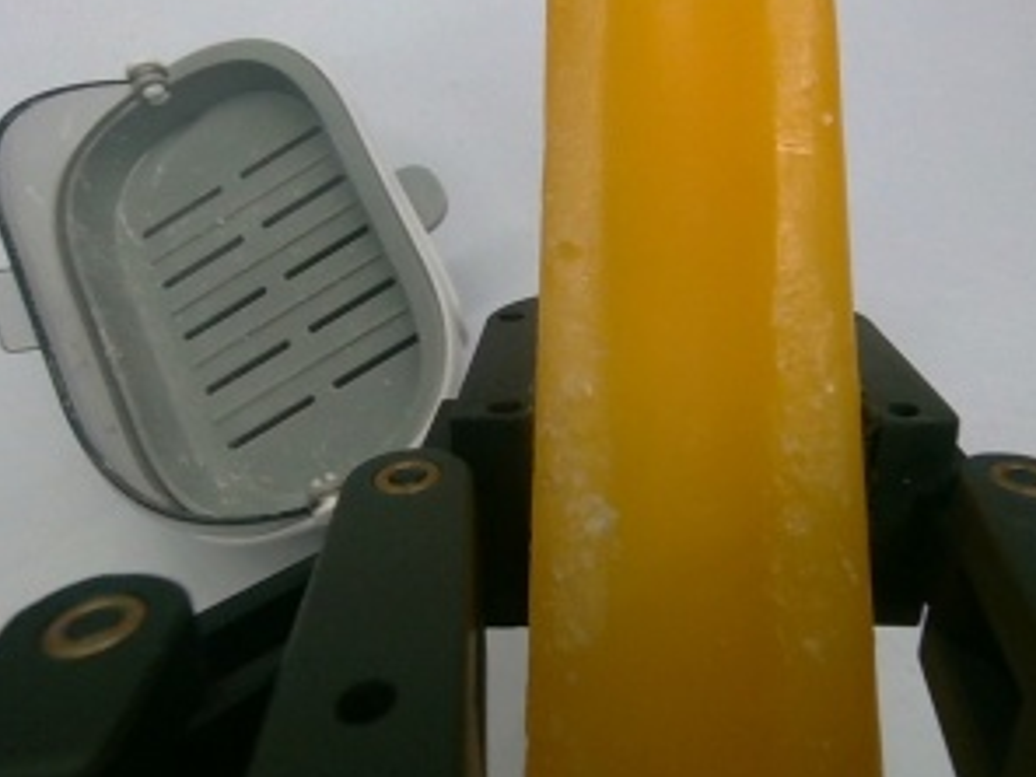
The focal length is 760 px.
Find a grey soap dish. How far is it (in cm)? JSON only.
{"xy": [232, 288], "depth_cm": 19.8}
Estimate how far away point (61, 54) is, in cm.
24.5
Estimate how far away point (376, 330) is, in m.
0.19
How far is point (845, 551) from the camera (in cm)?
7.2
